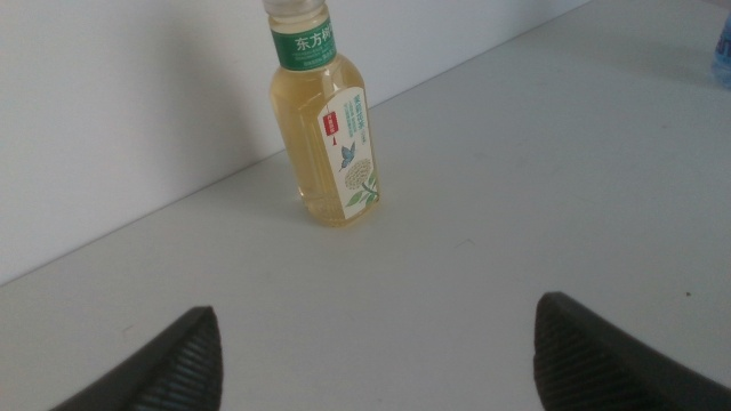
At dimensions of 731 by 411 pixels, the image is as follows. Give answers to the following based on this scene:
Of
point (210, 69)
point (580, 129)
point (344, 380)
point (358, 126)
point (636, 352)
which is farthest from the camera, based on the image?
point (580, 129)

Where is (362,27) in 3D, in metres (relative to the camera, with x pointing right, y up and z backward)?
(-0.003, 0.171, -0.502)

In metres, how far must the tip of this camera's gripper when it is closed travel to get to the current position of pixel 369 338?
0.250

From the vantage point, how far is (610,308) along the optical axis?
35.0 centimetres

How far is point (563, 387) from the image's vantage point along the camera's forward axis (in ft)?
0.344

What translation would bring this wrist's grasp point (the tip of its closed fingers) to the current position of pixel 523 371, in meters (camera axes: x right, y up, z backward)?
(0.096, -0.074, -0.209)

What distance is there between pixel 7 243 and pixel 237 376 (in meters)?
0.250

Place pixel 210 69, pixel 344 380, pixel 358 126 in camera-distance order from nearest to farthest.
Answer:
1. pixel 344 380
2. pixel 358 126
3. pixel 210 69

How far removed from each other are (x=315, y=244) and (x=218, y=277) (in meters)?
0.083

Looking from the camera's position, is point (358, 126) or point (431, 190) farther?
point (431, 190)

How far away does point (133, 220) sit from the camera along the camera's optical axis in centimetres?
49.4

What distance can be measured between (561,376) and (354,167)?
315mm

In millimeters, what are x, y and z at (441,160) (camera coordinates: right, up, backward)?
(71, 42, -484)

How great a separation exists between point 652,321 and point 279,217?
11.77 inches

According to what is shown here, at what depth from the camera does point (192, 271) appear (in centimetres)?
43.2

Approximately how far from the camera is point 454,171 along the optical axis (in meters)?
0.470

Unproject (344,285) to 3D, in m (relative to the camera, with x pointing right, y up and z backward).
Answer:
(-0.016, -0.062, -0.397)

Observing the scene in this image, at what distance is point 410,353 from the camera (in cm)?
34.8

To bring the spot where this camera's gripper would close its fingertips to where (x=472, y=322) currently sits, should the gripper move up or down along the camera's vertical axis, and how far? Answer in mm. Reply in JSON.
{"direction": "down", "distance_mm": 50}

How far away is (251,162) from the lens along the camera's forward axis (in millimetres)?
528

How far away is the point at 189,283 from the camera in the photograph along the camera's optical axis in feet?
1.385

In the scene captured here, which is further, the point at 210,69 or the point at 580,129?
the point at 580,129

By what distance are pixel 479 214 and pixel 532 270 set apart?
68 millimetres

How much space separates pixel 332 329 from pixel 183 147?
0.229m

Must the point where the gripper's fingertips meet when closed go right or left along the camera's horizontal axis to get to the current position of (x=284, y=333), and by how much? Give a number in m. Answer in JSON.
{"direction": "left", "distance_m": 0.062}

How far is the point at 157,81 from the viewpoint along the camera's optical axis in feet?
1.408

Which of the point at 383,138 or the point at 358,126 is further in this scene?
the point at 383,138
